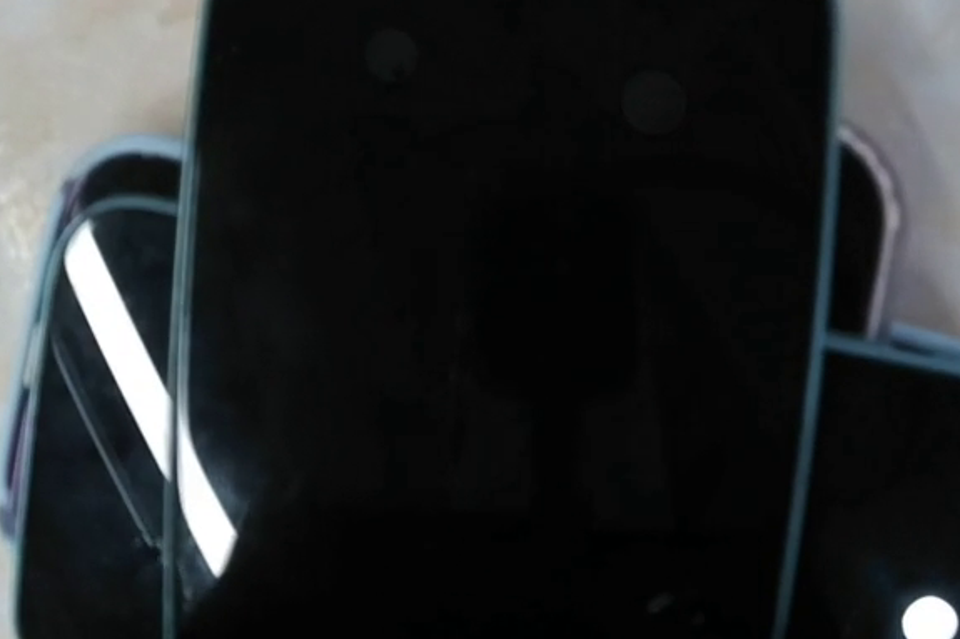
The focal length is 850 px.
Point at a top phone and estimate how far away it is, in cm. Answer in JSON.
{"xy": [503, 226], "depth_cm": 8.7}
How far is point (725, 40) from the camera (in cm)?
8.3
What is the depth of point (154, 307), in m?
0.10
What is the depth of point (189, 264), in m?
0.09
